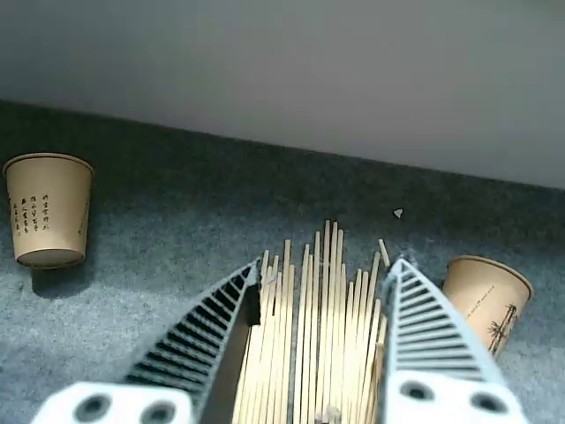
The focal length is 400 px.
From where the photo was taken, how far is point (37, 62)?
0.432 metres

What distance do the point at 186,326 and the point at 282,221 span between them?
1.085 feet

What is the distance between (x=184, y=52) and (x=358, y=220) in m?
0.252

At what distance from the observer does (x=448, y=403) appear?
0.235 ft

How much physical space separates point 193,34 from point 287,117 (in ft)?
0.428

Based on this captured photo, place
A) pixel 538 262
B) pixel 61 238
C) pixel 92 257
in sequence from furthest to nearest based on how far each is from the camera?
1. pixel 538 262
2. pixel 92 257
3. pixel 61 238

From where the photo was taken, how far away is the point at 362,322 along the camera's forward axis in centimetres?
38.0

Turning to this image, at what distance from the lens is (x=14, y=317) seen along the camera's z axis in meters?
0.352

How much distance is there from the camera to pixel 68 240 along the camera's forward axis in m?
0.343

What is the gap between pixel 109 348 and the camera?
34.7 centimetres

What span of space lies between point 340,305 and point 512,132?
0.868 feet

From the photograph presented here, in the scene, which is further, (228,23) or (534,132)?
(534,132)

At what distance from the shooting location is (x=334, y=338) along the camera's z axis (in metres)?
0.372

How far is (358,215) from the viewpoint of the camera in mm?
444

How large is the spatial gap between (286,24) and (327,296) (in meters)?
0.258

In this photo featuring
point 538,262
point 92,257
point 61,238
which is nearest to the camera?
point 61,238

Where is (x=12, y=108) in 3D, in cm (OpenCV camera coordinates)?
(-31.5, -12.0, 46.6)

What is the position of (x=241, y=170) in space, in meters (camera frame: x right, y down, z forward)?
(-0.047, -0.047, 0.457)

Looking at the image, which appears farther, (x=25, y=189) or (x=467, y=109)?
(x=467, y=109)

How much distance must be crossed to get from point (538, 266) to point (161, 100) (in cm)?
45.6

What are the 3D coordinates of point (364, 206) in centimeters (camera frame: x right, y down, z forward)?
(9.3, -0.5, 45.1)

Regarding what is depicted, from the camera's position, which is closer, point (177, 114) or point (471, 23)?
point (471, 23)

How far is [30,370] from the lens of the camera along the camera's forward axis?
332 mm
